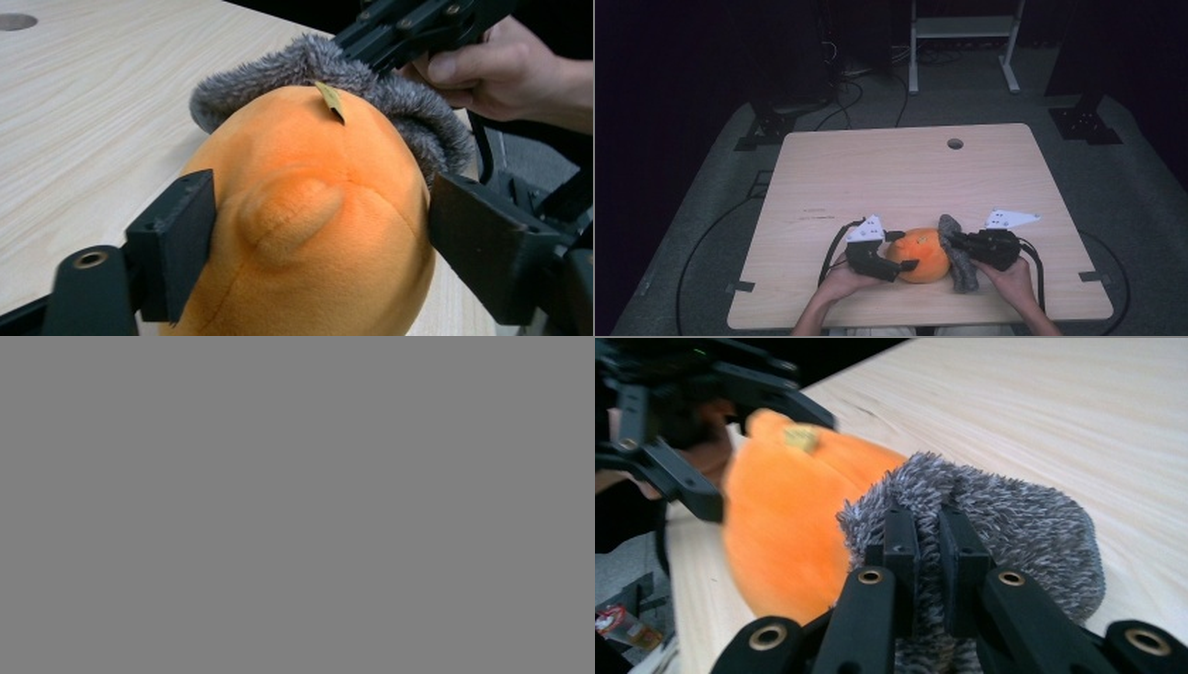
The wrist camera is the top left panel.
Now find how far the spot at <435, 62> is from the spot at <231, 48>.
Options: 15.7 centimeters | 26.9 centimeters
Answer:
26.9 centimeters
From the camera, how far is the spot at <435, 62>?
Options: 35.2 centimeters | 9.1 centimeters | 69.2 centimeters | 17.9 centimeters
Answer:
17.9 centimeters
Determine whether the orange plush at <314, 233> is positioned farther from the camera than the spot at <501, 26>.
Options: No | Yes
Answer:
No
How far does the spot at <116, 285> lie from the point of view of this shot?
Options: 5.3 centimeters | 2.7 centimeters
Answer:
5.3 centimeters
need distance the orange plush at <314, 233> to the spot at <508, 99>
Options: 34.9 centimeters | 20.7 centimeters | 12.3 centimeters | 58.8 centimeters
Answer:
20.7 centimeters
